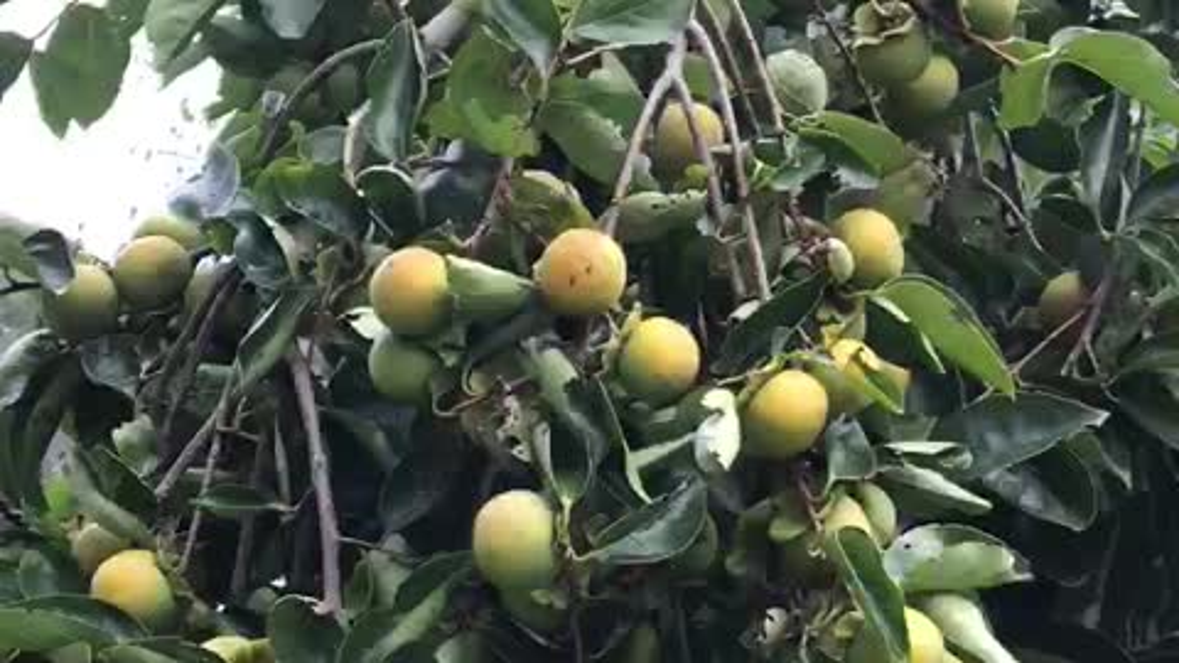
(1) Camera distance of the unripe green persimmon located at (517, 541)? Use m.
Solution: 1.86m
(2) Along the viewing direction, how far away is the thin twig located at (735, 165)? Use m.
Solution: 2.00m
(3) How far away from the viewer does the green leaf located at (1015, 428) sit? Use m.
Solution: 2.04m
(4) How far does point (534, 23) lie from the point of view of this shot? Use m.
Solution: 2.00m
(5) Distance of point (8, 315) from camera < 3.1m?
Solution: Yes
